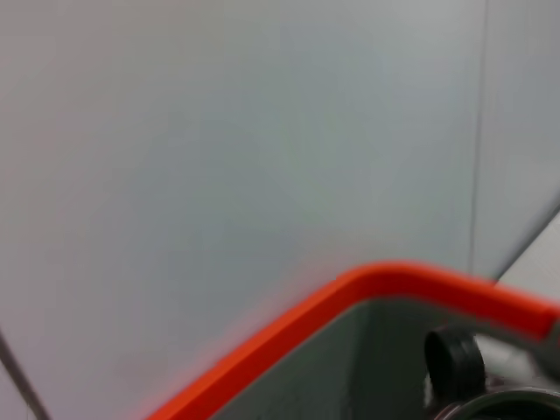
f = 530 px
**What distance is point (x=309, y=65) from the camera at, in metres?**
0.288m

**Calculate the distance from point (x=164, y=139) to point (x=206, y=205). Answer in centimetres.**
4.3cm

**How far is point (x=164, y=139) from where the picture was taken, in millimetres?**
235mm

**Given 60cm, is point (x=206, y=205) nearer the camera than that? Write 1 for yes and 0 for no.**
1

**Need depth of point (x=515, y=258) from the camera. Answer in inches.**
25.0in

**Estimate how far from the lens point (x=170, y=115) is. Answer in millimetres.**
234mm

